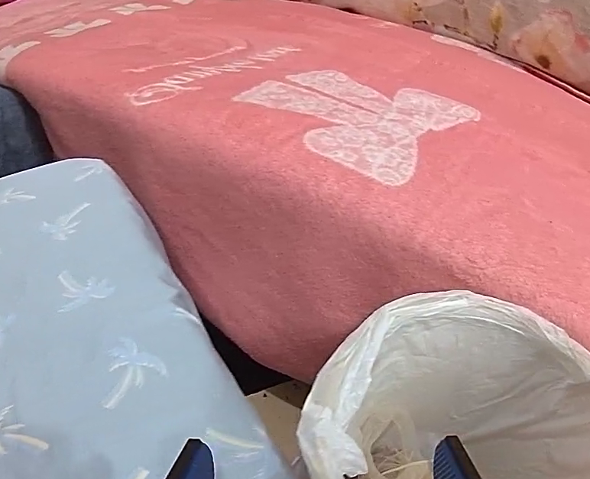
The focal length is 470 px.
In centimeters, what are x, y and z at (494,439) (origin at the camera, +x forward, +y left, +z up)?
(37.2, -18.3, -17.7)

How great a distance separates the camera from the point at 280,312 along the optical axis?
45.9 centimetres

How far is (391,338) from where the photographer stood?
1.027 feet

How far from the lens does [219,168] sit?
1.426 feet

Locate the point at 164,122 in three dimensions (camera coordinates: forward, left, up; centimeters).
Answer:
(46.2, 13.3, 12.3)

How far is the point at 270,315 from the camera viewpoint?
468 millimetres

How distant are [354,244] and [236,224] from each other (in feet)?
0.421

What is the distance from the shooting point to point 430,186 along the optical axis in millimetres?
403

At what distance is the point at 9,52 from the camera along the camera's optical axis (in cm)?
64.4

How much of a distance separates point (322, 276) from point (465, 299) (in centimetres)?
13.2

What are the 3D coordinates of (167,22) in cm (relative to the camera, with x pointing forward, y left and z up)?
(74.1, 22.1, 38.5)

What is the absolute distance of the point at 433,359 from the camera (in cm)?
35.3

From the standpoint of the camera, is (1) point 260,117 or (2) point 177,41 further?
(2) point 177,41

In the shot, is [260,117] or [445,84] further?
[445,84]

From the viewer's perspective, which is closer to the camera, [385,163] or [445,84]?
[385,163]

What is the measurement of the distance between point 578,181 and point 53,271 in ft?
1.773

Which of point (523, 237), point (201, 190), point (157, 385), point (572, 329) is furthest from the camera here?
point (201, 190)

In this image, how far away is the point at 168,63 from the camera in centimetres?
57.0

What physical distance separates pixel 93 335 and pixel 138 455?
0.311 ft

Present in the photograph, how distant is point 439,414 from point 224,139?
0.323m

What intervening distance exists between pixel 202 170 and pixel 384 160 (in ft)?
0.562

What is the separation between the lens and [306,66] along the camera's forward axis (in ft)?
1.993

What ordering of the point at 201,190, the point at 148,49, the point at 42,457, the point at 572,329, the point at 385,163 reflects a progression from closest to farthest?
1. the point at 42,457
2. the point at 572,329
3. the point at 385,163
4. the point at 201,190
5. the point at 148,49
